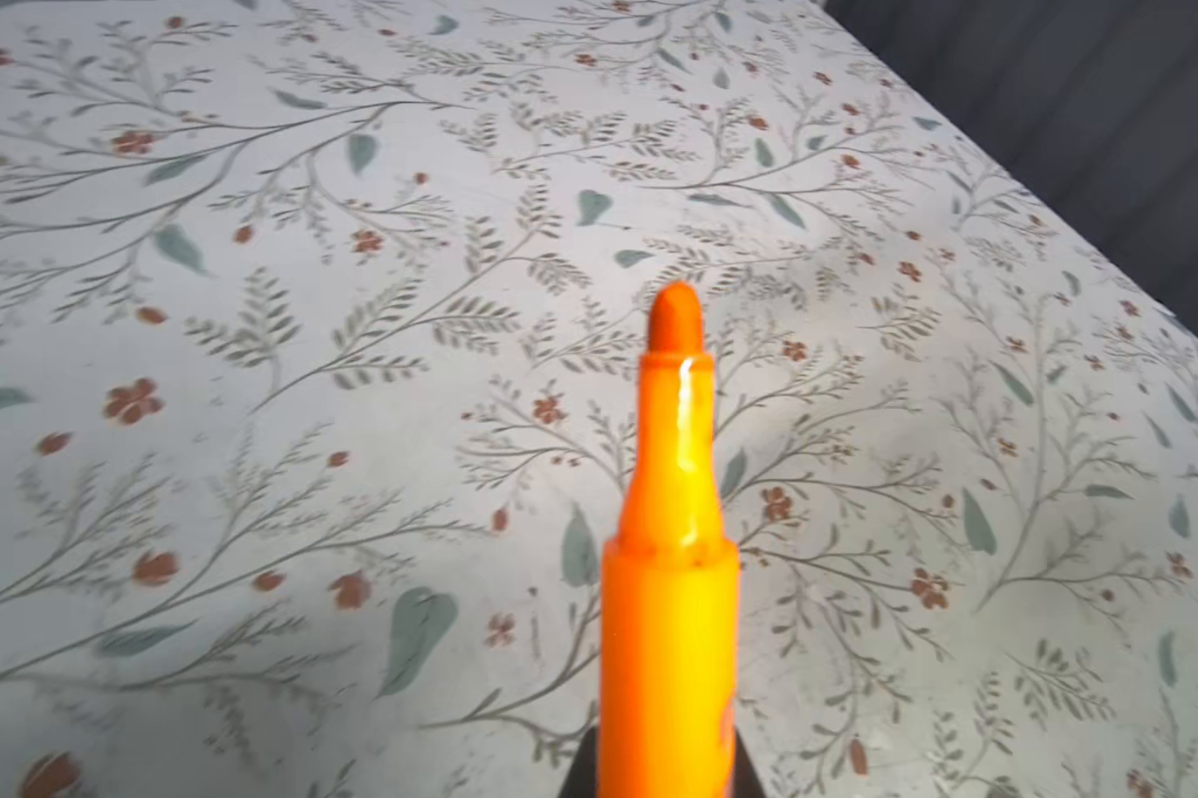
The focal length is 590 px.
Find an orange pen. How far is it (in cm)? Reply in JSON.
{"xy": [670, 791], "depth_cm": 6.0}
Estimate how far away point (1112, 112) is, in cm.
48.9
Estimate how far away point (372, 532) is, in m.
0.204
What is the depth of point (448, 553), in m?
0.208
